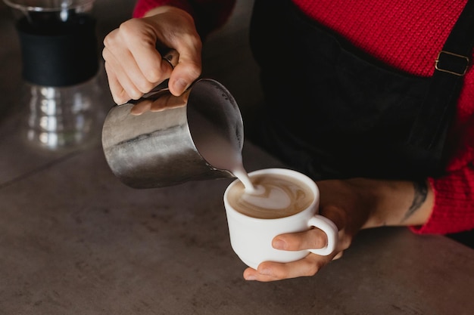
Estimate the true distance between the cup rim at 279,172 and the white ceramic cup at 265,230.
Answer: About 10.6 centimetres.
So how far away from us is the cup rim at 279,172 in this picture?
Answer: About 94.3 centimetres.
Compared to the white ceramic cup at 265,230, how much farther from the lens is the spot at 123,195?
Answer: About 19.3 centimetres.
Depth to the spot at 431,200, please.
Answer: About 103.7 centimetres.
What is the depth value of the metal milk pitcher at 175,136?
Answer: About 84.6 centimetres.
